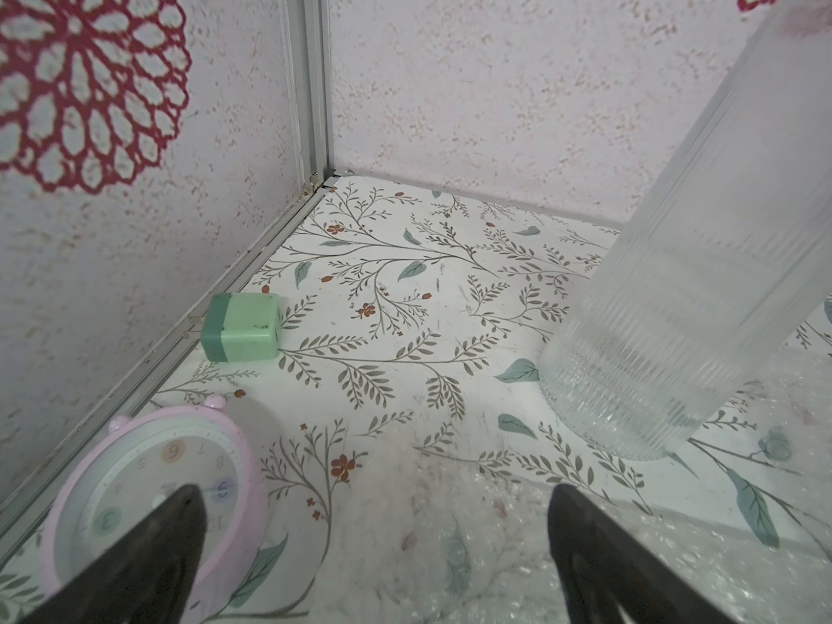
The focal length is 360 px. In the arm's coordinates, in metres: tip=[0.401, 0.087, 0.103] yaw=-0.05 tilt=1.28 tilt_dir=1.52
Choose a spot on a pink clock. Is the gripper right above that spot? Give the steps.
Pink clock: at (182, 445)
Going straight down, the gripper lands at: (379, 586)
Gap right in the image ≈ -0.098 m
Gap up in the image ≈ 0.049 m
Image right, in the arm's axes = (cos(yaw), sin(yaw)) = (cos(-0.05), sin(-0.05)) = (0.999, -0.050)
Image up, in the arm's axes = (-sin(yaw), cos(yaw)) = (0.050, 0.999)
Move = gap right × image right + gap up × image up = -0.098 × (0.999, -0.050) + 0.049 × (0.050, 0.999) = (-0.095, 0.054) m
Goal = tip + move = (0.401, 0.087) + (-0.095, 0.054) = (0.306, 0.141) m
Length of the move = √((-0.095)² + 0.054²) = 0.109 m
Lined up (within 0.02 m)? 0.109 ≥ 0.02, so no
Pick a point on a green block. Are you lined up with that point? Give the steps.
Green block: at (243, 317)
Going straight down, the gripper lands at: (379, 586)
Gap right in the image ≈ -0.088 m
Gap up in the image ≈ 0.127 m
Image right, in the arm's axes = (cos(yaw), sin(yaw)) = (cos(-0.05), sin(-0.05)) = (0.999, -0.050)
Image up, in the arm's axes = (-sin(yaw), cos(yaw)) = (0.050, 0.999)
Move = gap right × image right + gap up × image up = -0.088 × (0.999, -0.050) + 0.127 × (0.050, 0.999) = (-0.082, 0.131) m
Goal = tip + move = (0.401, 0.087) + (-0.082, 0.131) = (0.319, 0.218) m
Length of the move = √((-0.082)² + 0.131²) = 0.155 m
Lined up (within 0.02 m)? 0.155 ≥ 0.02, so no
